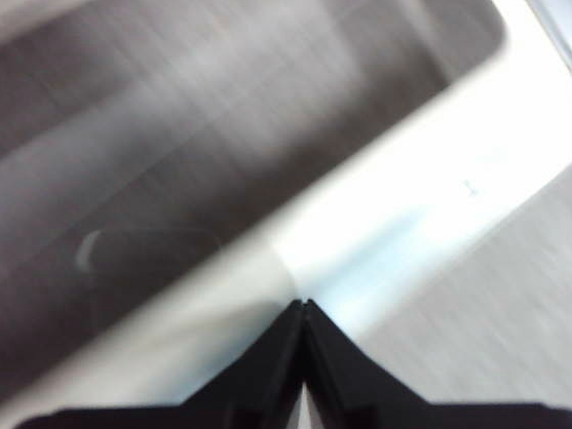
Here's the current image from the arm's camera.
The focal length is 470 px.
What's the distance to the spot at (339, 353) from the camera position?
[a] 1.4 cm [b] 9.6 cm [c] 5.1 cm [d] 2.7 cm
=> [b]
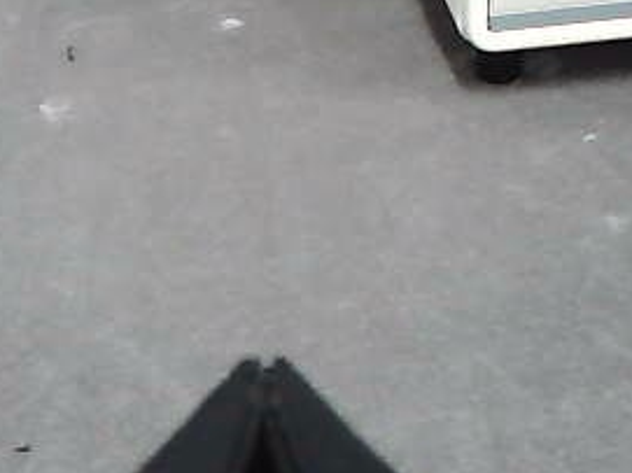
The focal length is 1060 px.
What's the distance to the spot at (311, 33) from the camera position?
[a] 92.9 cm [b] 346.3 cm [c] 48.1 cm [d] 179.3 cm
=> [c]
